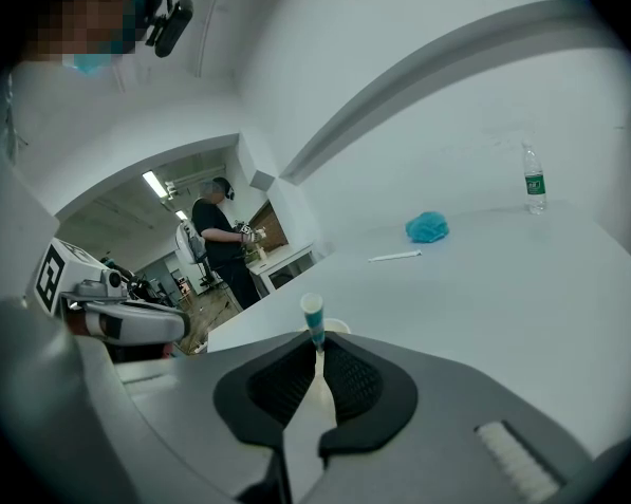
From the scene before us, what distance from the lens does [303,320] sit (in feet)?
1.211

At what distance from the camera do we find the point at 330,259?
73.0cm

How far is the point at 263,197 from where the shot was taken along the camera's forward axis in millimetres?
2253

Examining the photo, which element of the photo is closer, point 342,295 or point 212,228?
point 342,295

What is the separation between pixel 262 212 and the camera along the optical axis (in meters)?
2.663

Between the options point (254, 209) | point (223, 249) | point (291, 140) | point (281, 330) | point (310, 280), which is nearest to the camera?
point (281, 330)

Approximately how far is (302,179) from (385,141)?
2.961 ft

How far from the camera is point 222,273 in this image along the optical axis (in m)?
1.326

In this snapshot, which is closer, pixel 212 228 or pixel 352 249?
pixel 352 249

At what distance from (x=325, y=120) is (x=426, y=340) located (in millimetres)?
1146

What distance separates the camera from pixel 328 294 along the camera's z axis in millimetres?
441

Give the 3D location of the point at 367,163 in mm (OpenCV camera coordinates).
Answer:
(326, -569, 917)

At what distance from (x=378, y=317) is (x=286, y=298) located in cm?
33.4

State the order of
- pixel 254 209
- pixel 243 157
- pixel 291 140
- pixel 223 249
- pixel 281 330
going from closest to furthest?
pixel 281 330, pixel 291 140, pixel 223 249, pixel 243 157, pixel 254 209

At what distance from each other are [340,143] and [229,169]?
2966 millimetres

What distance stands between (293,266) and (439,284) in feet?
6.335

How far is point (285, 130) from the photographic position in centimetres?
113.1

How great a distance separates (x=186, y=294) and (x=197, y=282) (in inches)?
21.63

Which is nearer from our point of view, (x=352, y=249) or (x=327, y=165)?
(x=352, y=249)

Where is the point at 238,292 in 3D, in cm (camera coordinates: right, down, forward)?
(-71.1, 36.6, 137.0)

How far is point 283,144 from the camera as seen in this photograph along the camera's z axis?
1.239 meters

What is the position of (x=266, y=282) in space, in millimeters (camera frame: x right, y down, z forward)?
(-382, 239, 1215)

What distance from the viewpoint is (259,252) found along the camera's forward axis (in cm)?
154.2
